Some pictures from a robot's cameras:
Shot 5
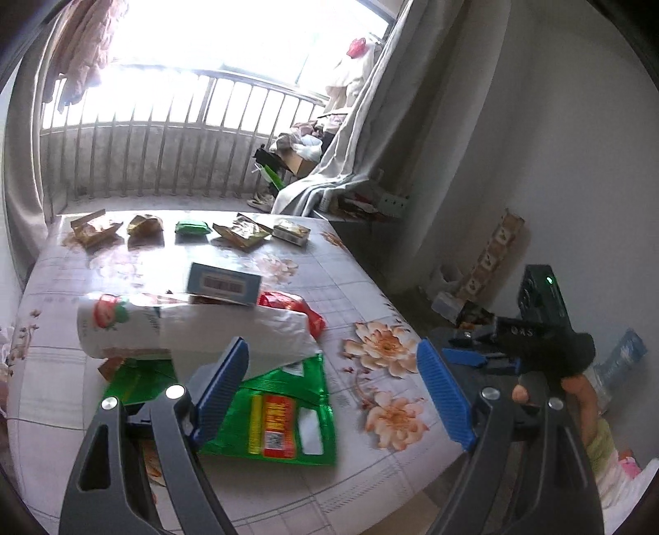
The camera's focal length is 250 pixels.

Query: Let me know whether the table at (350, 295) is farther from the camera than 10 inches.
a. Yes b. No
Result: a.
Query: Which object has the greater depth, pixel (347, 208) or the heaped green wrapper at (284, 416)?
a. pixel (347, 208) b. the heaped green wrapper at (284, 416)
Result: a.
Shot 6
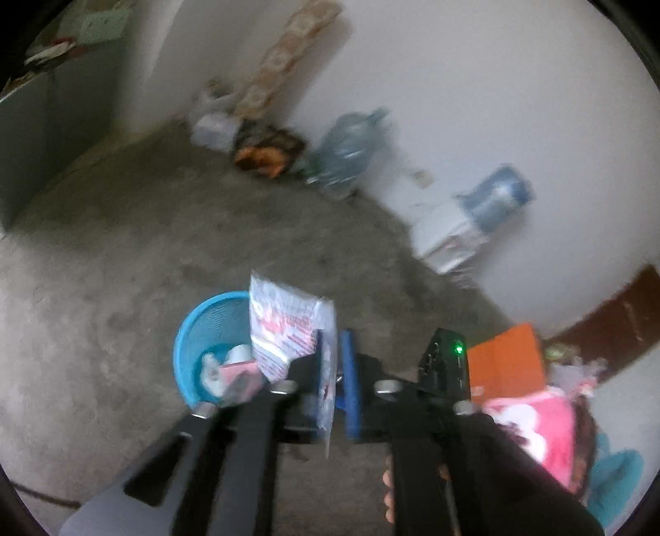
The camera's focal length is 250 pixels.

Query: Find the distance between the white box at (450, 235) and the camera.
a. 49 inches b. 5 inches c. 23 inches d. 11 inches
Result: a.
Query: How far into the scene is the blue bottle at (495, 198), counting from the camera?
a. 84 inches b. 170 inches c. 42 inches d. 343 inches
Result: c.
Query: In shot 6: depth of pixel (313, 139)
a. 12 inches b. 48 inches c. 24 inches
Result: b.
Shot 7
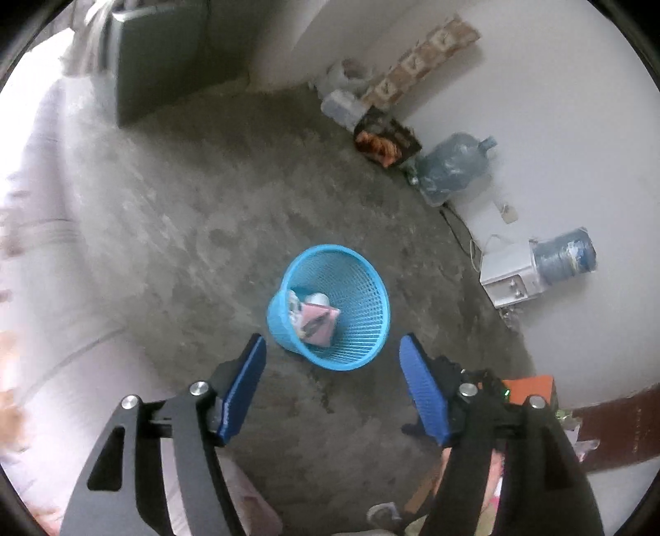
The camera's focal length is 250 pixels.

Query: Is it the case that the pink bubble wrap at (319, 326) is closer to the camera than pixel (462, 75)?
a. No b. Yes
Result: b.
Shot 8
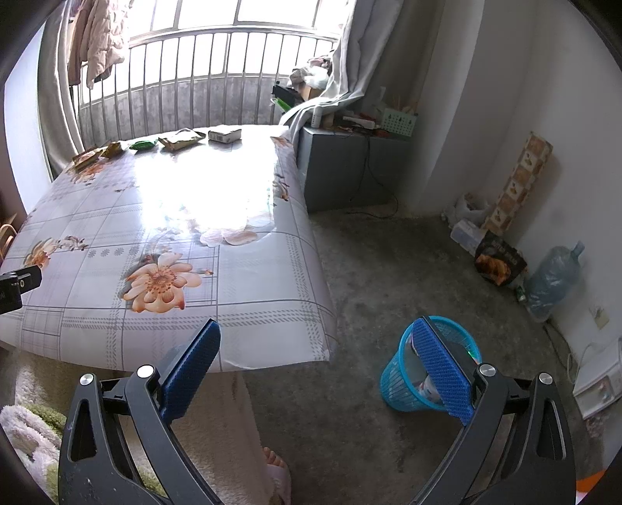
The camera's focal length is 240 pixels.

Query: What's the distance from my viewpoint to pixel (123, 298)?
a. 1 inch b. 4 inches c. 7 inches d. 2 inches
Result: c.
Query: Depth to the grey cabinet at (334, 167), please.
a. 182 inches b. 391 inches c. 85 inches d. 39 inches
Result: d.
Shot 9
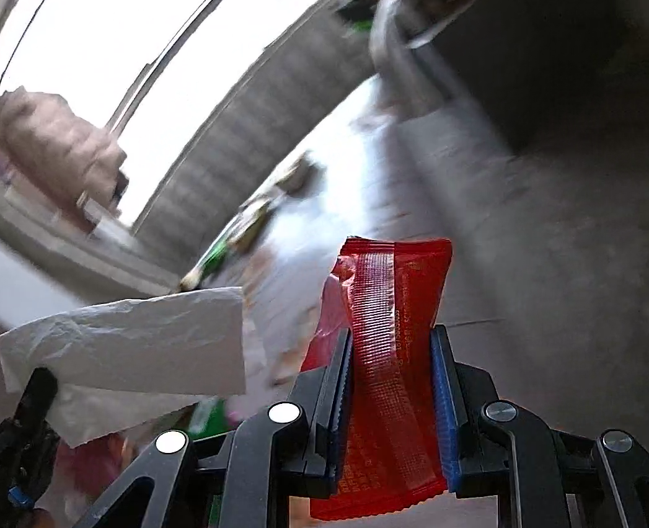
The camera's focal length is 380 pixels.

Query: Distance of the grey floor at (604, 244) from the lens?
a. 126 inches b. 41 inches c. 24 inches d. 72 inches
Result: c.
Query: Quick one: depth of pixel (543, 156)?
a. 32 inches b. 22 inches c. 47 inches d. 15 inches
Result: a.
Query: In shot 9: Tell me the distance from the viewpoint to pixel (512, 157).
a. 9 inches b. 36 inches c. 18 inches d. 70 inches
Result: b.
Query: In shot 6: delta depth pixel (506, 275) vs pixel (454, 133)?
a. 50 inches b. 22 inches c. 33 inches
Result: b.
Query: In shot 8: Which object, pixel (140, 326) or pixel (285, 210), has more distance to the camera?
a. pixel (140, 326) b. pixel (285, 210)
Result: b.
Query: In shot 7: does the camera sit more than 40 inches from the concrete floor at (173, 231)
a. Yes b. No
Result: b.
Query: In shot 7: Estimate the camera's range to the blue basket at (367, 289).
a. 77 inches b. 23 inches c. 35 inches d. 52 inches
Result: b.
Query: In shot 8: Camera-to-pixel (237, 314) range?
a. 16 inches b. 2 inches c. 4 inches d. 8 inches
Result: d.
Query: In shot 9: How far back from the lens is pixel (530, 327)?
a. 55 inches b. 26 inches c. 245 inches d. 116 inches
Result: b.
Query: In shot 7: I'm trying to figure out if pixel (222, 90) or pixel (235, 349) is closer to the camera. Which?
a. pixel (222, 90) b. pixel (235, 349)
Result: b.
